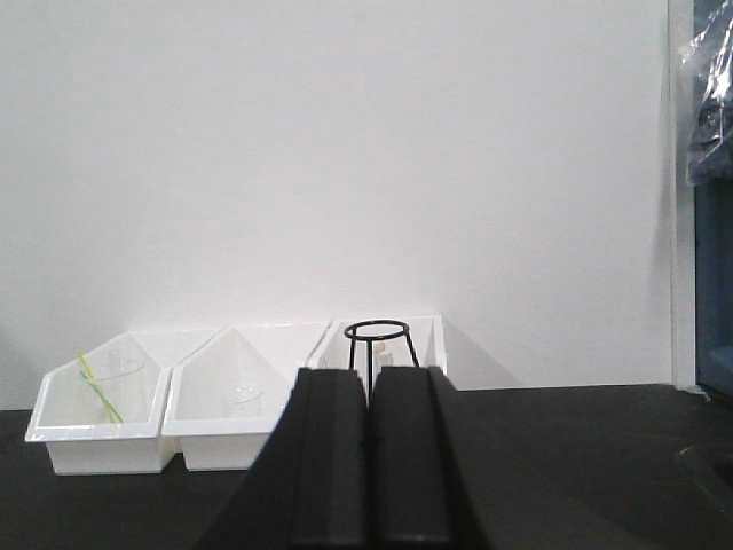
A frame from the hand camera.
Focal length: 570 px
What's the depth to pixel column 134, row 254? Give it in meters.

around 0.835 meters

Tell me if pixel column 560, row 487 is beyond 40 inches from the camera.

nope

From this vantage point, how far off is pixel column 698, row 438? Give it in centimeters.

around 62.8 centimeters

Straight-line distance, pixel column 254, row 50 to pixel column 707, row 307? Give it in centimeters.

around 69.3 centimeters

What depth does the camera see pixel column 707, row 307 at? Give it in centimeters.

around 74.7 centimeters

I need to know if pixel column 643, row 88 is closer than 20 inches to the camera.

nope

